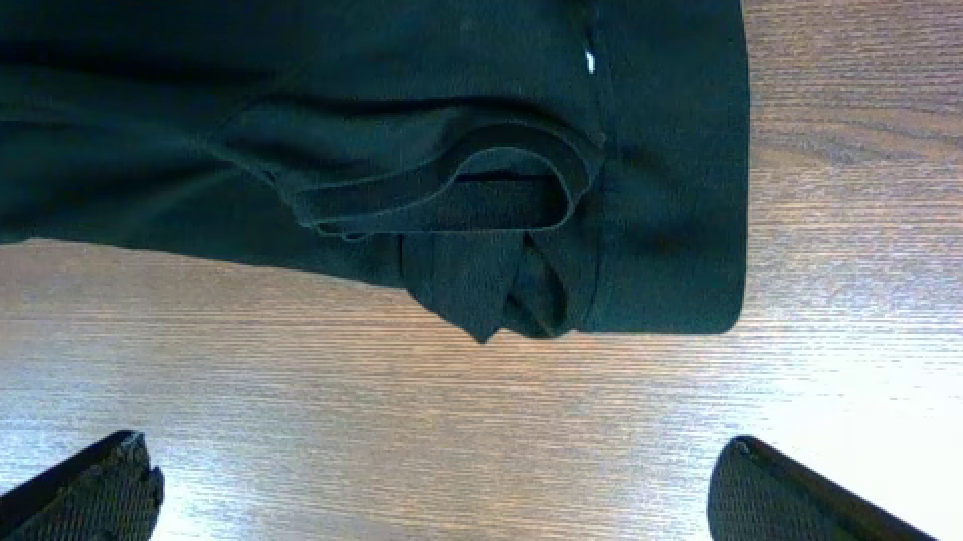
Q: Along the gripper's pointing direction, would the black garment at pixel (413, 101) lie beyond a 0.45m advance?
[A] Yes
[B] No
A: B
